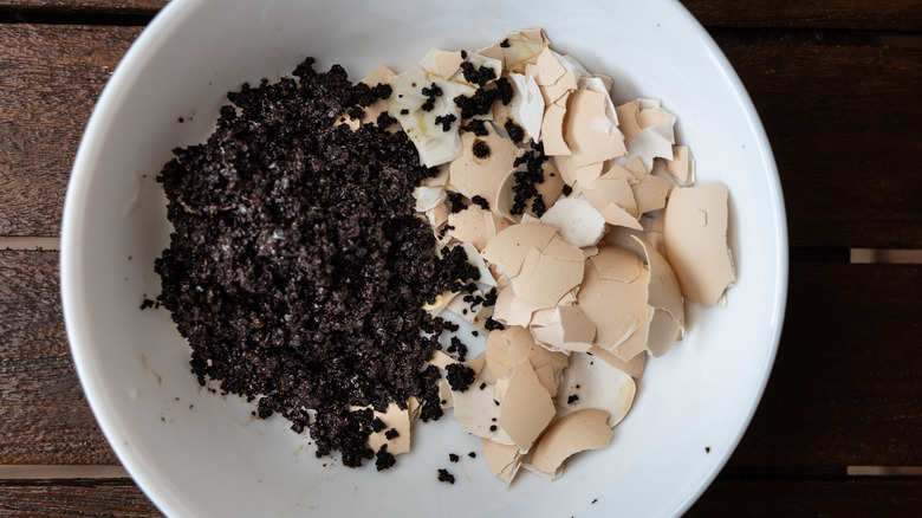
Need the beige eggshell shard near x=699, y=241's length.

around 3.1 cm

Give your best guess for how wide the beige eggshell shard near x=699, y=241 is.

Something like 1.6 cm.

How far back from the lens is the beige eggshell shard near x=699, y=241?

21.1 cm, roughly.

